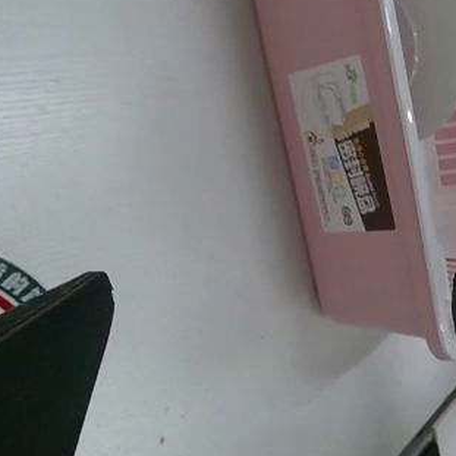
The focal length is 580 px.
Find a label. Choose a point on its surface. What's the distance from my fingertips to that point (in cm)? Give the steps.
Where the fingertips would meet: at (277, 283), depth ≈ 14.9 cm
Label: at (330, 91), depth ≈ 49.3 cm
Ahead = object depth - fingertip depth = 49.3 - 14.9 = 34.4 cm
Right of the fingertips ≈ 3.2 cm
Down from the fingertips ≈ -12.7 cm
Distance = sqrt(ahead^2 + right^2 + down^2) = sqrt(34.4^2 + 3.2^2 + (-12.7)^2) = 36.8 cm
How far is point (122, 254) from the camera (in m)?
0.409
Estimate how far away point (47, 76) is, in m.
0.370
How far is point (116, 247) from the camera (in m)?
0.406
